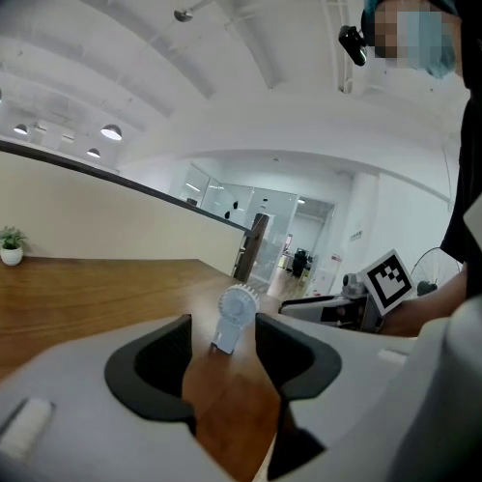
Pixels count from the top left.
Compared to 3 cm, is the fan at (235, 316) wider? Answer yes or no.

Yes.

